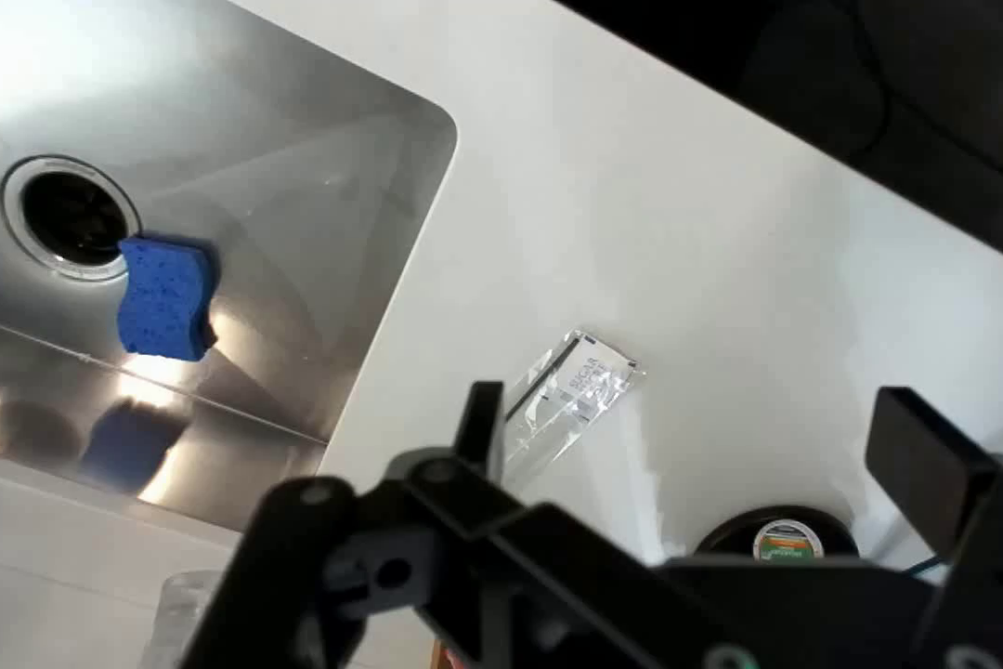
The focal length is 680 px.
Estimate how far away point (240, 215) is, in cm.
59.2
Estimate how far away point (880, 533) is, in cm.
57.3
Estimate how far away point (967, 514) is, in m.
0.123
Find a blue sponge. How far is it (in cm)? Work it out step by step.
Location: (170, 277)
Edge pixels: (124, 295), (208, 302)
Size in the image = √((208 - 124)² + (302 - 295)²) = 84 px
True size ≈ 7.7 cm
Distance = focal length · true size / size in the image = 680 · 7.7 / 84 = 62.3 cm
